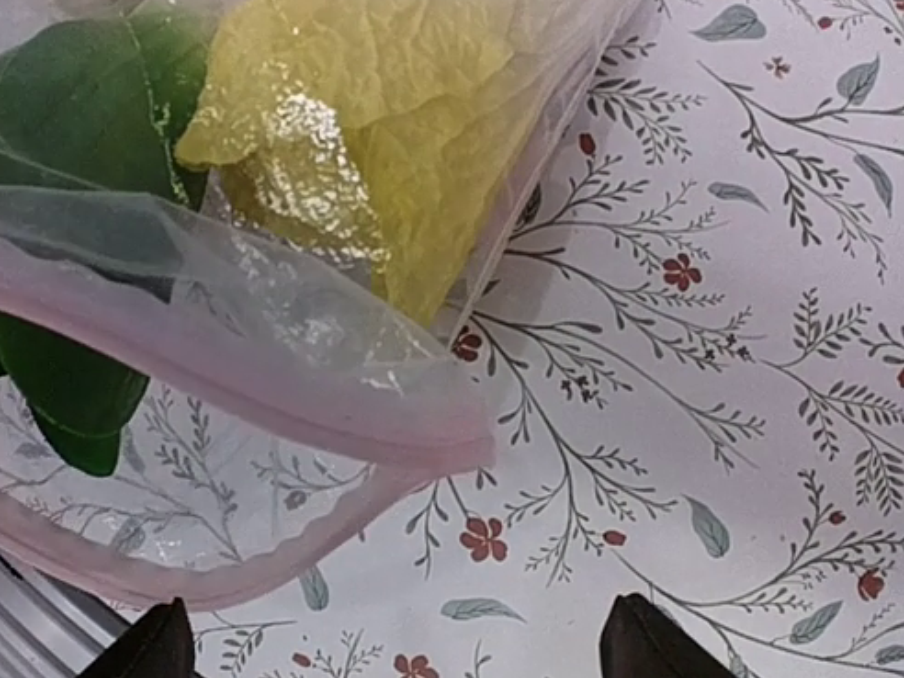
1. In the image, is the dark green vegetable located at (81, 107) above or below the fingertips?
above
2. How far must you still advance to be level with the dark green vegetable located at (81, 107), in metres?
0.090 m
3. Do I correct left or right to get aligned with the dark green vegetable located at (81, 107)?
left
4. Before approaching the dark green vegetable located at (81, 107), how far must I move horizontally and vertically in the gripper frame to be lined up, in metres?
left 0.080 m, then up 0.075 m
